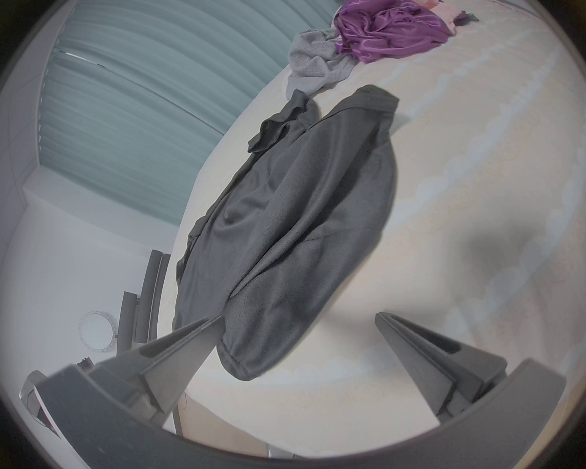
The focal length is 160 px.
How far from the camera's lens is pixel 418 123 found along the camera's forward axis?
106 mm

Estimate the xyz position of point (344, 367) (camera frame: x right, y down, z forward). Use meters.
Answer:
(0.035, 0.090, 0.090)

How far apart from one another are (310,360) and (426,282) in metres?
0.099

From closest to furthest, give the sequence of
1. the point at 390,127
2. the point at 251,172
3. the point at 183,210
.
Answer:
the point at 390,127
the point at 251,172
the point at 183,210

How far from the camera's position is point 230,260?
0.233m

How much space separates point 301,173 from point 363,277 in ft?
0.311

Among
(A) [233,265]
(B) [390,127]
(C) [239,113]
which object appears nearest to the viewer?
(B) [390,127]

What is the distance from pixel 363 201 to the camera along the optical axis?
11.9 cm

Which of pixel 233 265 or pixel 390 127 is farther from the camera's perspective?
pixel 233 265

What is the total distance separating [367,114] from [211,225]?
35.3cm

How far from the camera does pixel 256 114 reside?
1.792 feet

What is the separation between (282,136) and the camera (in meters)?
0.258

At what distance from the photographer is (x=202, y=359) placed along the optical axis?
66 mm

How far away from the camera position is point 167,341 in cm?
5.2

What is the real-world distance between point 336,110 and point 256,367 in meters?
0.244

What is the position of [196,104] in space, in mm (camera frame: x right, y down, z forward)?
(-827, -1113, 1066)

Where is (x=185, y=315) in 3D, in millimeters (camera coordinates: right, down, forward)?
(-246, 184, 315)

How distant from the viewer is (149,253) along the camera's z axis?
183.5 cm

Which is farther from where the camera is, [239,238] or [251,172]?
[251,172]

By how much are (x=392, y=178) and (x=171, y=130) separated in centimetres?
187.2

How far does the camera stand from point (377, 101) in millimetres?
106

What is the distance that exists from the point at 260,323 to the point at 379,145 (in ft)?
0.621
